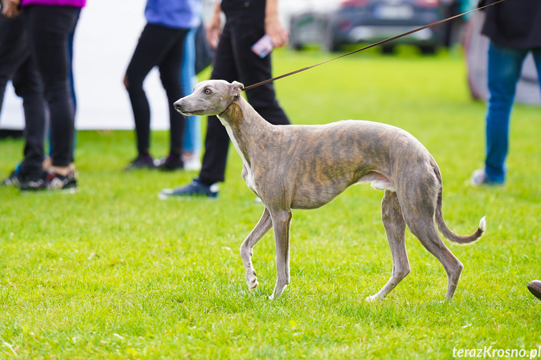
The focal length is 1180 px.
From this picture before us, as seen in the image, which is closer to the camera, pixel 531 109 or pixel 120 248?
pixel 120 248

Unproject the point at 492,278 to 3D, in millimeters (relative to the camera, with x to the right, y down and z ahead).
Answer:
(1296, 576, 6911)

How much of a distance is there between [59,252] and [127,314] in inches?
80.6

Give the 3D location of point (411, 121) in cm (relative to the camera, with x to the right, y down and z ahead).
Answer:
(223, -92, 1866)

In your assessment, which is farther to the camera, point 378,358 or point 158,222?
point 158,222

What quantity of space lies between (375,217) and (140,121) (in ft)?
12.7

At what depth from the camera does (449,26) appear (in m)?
45.2

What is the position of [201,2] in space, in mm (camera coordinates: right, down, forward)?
(-802, -2074, 13787)

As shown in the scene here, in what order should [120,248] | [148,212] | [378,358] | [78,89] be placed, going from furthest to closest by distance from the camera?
[78,89]
[148,212]
[120,248]
[378,358]

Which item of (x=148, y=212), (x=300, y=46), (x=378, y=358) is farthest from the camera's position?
(x=300, y=46)

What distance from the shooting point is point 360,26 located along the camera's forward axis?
37.3 m

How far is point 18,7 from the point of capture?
1009cm

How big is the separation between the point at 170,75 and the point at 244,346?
7.67m

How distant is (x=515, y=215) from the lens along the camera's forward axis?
9462mm

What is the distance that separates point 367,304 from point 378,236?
8.48ft

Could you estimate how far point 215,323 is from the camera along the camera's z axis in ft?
18.4

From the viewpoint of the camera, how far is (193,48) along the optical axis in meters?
14.0

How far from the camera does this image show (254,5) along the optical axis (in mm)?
9264

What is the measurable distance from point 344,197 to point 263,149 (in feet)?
16.2

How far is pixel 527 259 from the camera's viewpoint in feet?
24.6

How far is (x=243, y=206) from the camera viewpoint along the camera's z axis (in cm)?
1027

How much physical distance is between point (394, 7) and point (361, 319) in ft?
104

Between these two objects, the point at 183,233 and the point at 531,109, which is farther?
the point at 531,109
